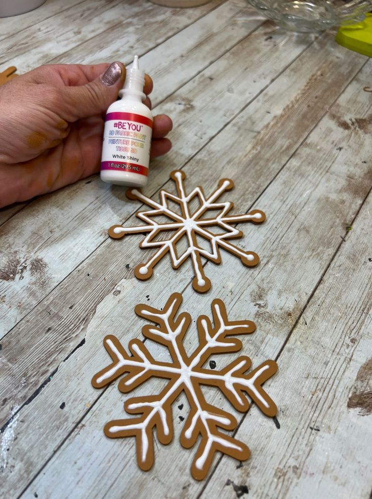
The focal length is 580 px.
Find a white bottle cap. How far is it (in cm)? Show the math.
Position in the image: (133, 81)
Edge pixels: (131, 96), (137, 55)
Span in the image = sqrt((137 - 131)^2 + (96 - 55)^2) = 41 px
Physical span: about 2.9 cm
Distance from the camera = focal length * physical span / span in the image = 580 * 2.9 / 41 = 41.0 cm
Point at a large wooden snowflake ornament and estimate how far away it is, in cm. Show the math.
Position in the image: (186, 382)
Edge pixels: (108, 335), (249, 452)
Span in the image = sqrt((249 - 108)^2 + (452 - 335)^2) = 183 px
Physical span: about 10.7 cm
Distance from the camera = focal length * physical span / span in the image = 580 * 10.7 / 183 = 33.9 cm
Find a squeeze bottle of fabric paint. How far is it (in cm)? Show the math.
Position in the image: (128, 133)
Edge pixels: (123, 184), (136, 55)
Span in the image = sqrt((136 - 123)^2 + (184 - 55)^2) = 130 px
Physical span: about 8.9 cm
Distance from the camera = focal length * physical span / span in the image = 580 * 8.9 / 130 = 39.7 cm
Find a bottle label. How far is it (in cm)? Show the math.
Position in the image: (126, 142)
Edge pixels: (126, 171), (127, 113)
Span in the image = sqrt((127 - 126)^2 + (171 - 113)^2) = 58 px
Physical span: about 4.0 cm
Distance from the camera = focal length * physical span / span in the image = 580 * 4.0 / 58 = 40.0 cm
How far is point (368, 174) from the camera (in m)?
0.458
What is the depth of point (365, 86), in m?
0.539
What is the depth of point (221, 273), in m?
0.391
